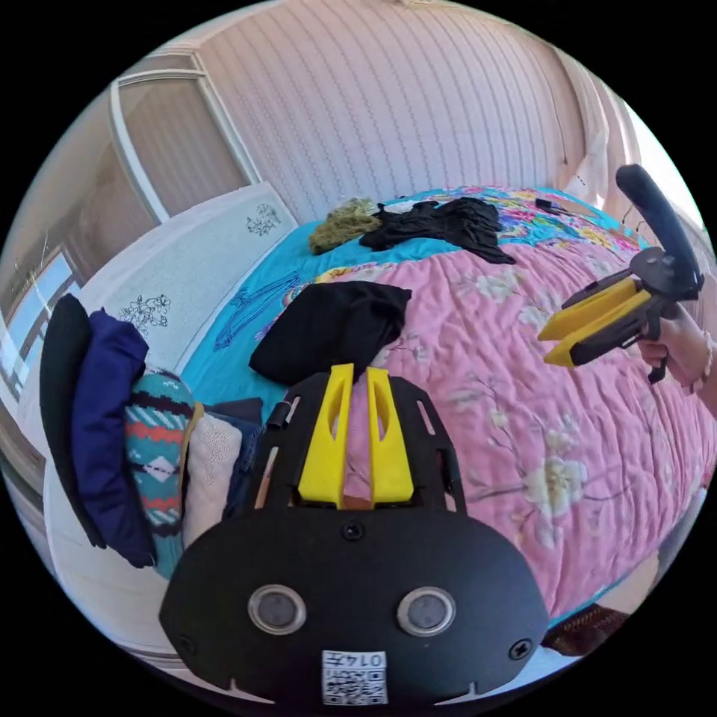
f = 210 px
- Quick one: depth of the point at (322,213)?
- ~72.0 in.
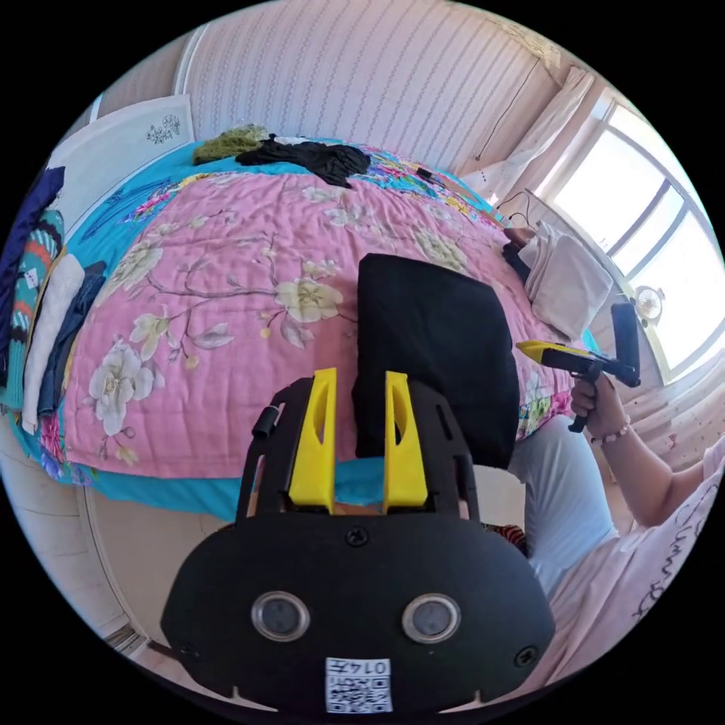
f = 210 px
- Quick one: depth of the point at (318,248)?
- ~18.3 in.
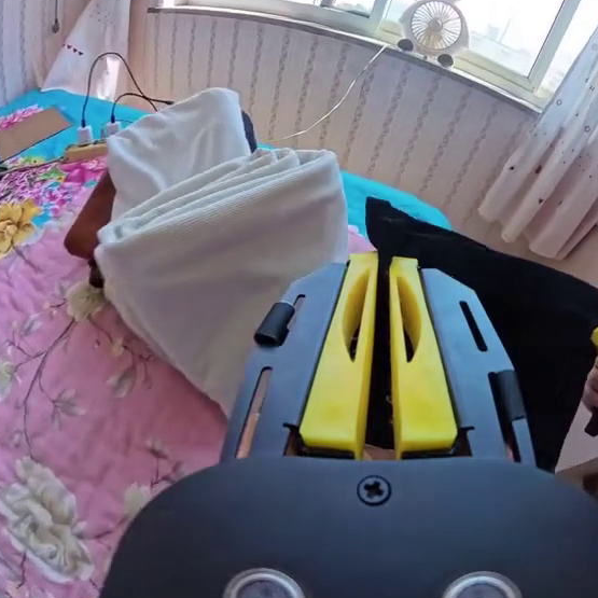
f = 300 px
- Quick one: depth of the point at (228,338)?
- ~18.3 in.
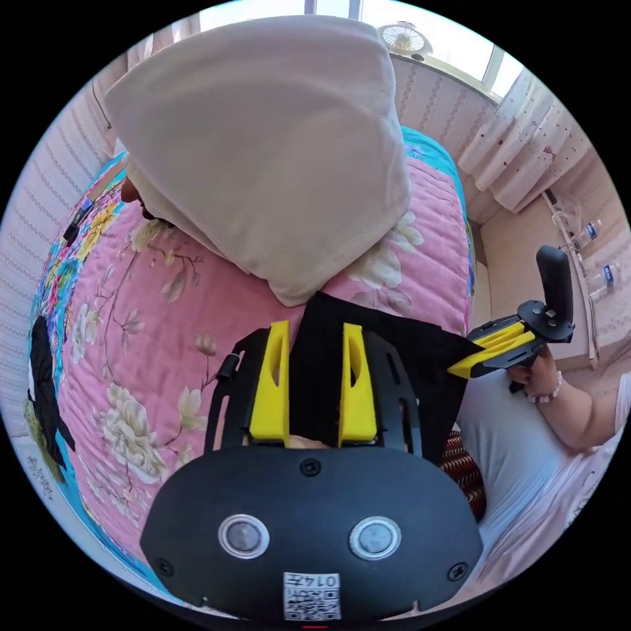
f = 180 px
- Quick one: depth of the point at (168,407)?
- ~10.4 in.
